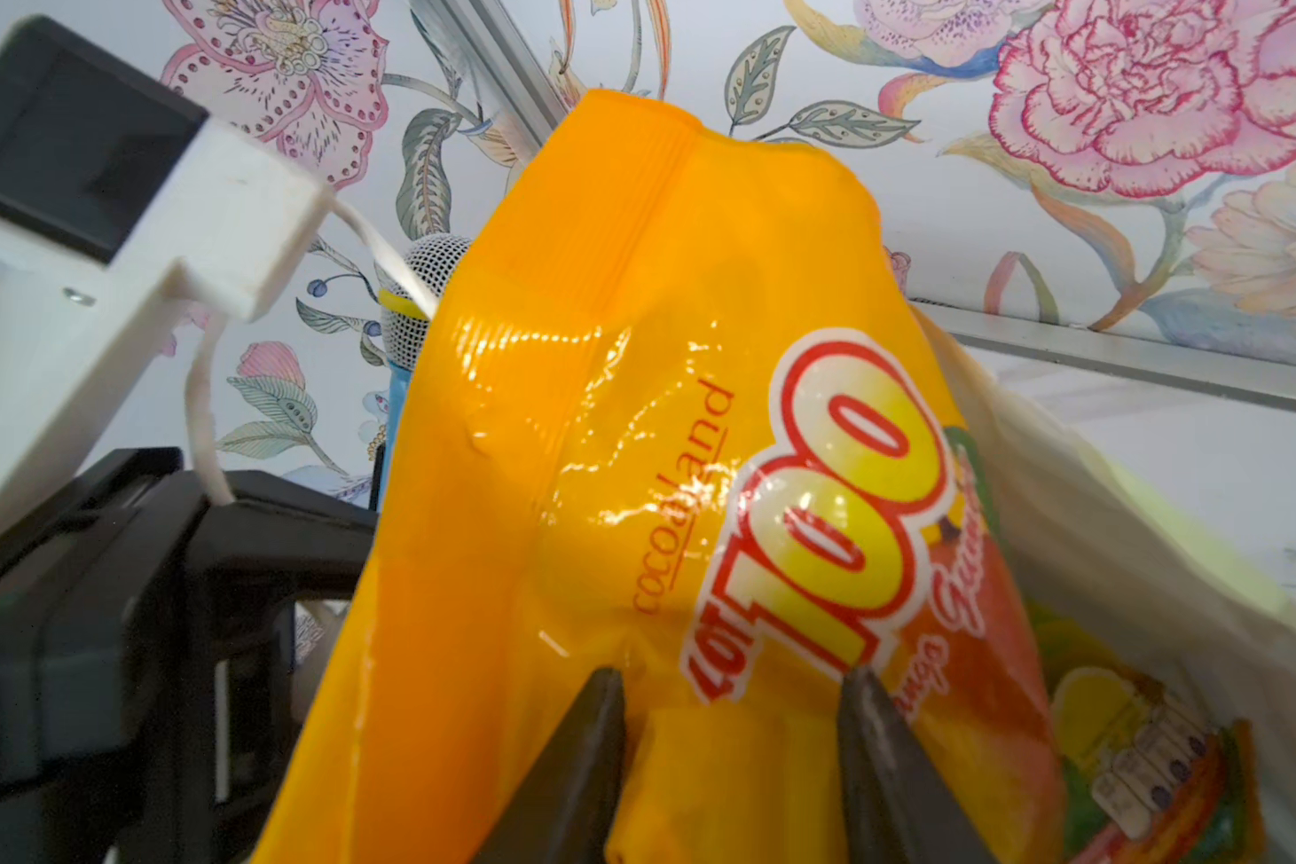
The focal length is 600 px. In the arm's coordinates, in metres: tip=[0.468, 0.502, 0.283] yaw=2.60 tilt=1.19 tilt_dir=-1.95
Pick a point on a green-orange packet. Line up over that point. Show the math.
Green-orange packet: pixel (1153, 788)
Going straight down, the gripper lands at: (722, 702)
Error right in the image ≈ 0.070 m
Error up in the image ≈ -0.006 m
Image right, in the arm's axes = (cos(yaw), sin(yaw)) = (cos(2.60), sin(2.60)) = (-0.857, 0.516)
Image up, in the arm's axes = (-sin(yaw), cos(yaw)) = (-0.516, -0.857)
Move = error right × image right + error up × image up = 0.070 × (-0.857, 0.516) + (-0.006) × (-0.516, -0.857) = (-0.057, 0.041) m
Goal = tip + move = (0.468, 0.502) + (-0.057, 0.041) = (0.411, 0.543) m
Distance to move = √((-0.057)² + 0.041²) = 0.070 m
Lined up before the move (within 0.02 m)? 0.070 ≥ 0.02, so no
